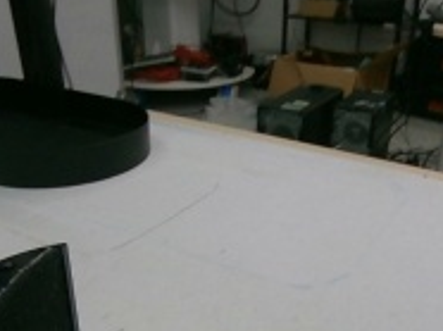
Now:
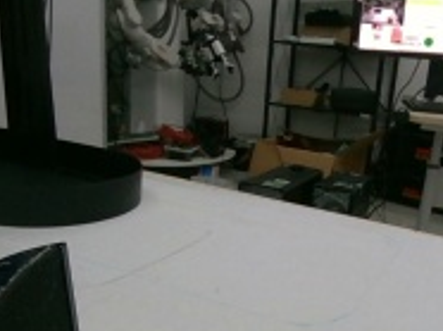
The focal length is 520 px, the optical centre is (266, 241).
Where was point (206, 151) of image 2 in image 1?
[223, 70]
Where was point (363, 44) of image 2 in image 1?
out of view
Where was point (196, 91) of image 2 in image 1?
[211, 6]
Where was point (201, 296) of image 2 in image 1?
[206, 259]
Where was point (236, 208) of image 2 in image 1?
[245, 155]
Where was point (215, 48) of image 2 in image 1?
out of view
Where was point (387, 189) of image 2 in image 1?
[410, 105]
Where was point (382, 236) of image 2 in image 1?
[389, 183]
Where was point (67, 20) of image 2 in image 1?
out of view
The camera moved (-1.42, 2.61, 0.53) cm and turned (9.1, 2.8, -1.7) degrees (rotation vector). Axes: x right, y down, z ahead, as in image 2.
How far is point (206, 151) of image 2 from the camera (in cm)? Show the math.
Same point in image 1: (223, 70)
Lens distortion: small
With the camera's turn undone = (223, 70) rotated by (-9.1, -2.8, 1.7) degrees = (203, 156)
Shift in y = 156 - 151 = 5 px, too small to triangulate
Depth ≈ 308.1 cm
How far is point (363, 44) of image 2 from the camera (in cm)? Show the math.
Same point in image 1: out of view, so can't triangulate
Depth ≈ 169.2 cm
